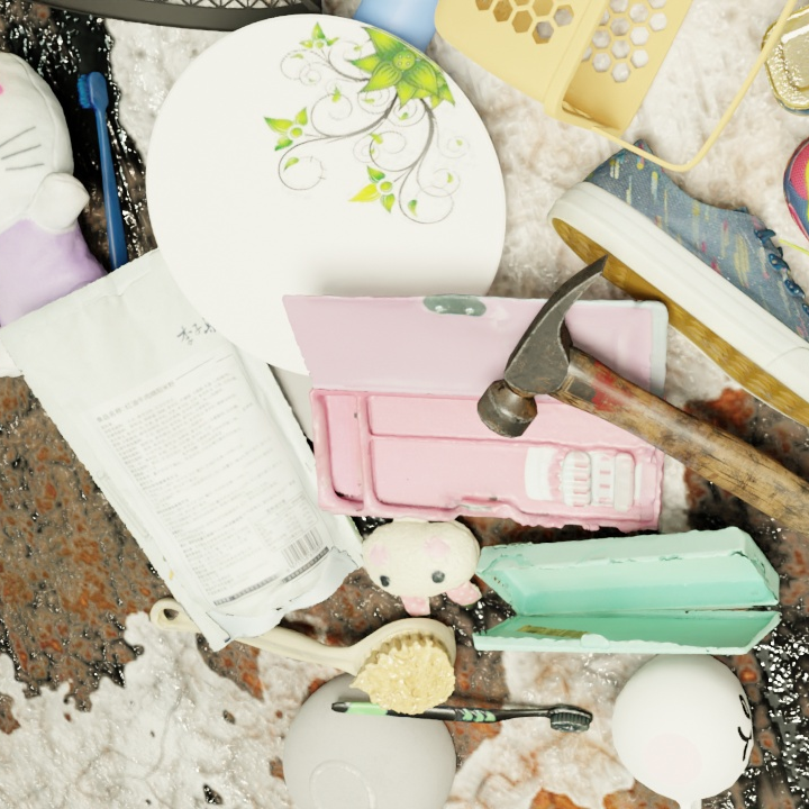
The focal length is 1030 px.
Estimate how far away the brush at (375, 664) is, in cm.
77.2
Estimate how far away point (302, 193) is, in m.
0.641
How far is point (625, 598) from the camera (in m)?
0.604
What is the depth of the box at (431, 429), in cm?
65.4
